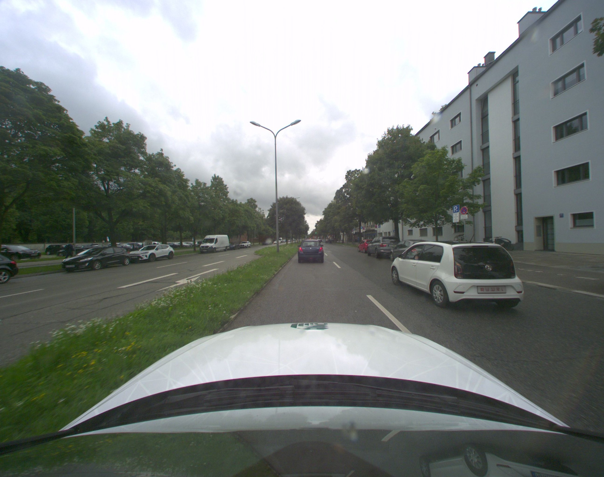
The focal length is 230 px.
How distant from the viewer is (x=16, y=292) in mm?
7709

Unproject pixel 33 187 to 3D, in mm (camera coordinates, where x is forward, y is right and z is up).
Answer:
(14135, -17059, 3094)

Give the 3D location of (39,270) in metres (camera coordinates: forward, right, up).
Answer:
(14.18, -16.72, -2.04)

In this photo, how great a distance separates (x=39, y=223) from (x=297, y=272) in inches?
2345

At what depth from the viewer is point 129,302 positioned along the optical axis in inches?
219

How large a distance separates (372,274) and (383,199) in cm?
1527

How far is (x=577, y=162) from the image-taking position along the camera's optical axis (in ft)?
44.5

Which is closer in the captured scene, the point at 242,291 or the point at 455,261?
the point at 455,261

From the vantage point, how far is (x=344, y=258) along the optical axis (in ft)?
56.3

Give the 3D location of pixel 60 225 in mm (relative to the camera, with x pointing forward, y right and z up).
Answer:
(42062, -45731, 2220)

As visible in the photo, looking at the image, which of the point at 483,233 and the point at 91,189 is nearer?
the point at 91,189

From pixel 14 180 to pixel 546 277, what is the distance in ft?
78.1

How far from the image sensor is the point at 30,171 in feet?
39.0

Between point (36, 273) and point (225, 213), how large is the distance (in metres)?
27.2

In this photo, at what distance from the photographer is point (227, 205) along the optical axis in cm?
3995

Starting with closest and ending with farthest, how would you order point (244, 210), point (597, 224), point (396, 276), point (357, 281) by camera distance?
point (396, 276)
point (357, 281)
point (597, 224)
point (244, 210)

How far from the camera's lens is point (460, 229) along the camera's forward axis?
24.2 metres

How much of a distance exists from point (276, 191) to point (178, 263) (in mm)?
9128

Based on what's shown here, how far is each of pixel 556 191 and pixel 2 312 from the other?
25557 millimetres

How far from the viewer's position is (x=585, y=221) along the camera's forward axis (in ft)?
44.2

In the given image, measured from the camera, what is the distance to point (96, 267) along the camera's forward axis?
1432 cm

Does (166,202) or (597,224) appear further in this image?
(166,202)

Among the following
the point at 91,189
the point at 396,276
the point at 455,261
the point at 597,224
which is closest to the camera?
the point at 455,261
